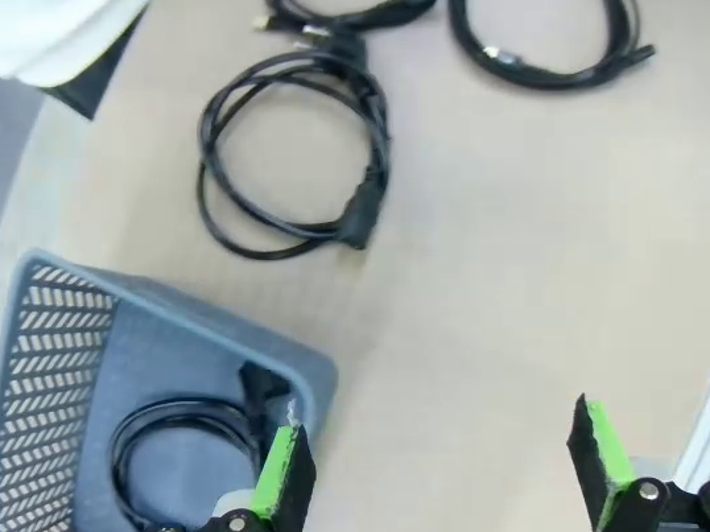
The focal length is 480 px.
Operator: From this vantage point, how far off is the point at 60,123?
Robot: Approximately 146.4 centimetres.
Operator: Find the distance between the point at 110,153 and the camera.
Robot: Approximately 39.8 centimetres.
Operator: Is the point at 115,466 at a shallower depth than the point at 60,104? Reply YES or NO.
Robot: YES.
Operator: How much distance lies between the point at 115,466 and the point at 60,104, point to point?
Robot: Approximately 160.8 centimetres.
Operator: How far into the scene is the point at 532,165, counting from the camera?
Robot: Approximately 34.4 centimetres.
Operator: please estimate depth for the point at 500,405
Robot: Approximately 33.5 centimetres.
